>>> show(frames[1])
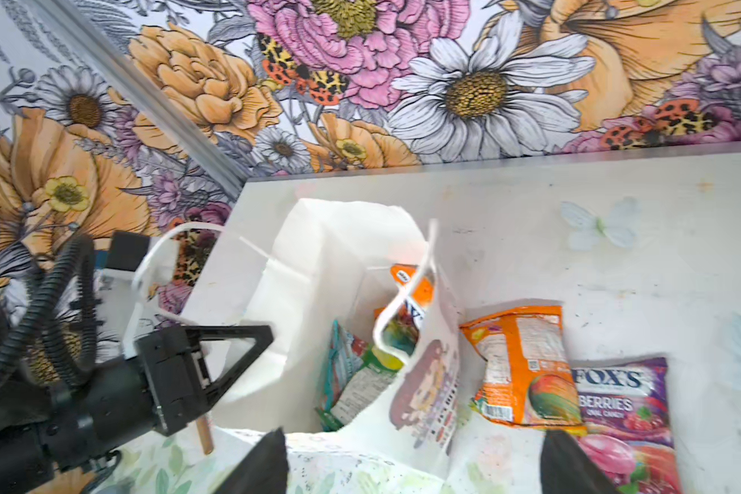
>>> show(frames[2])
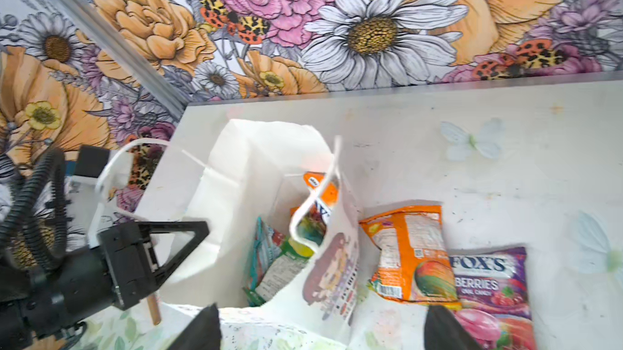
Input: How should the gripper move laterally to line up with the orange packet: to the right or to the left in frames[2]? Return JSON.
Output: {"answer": "right"}
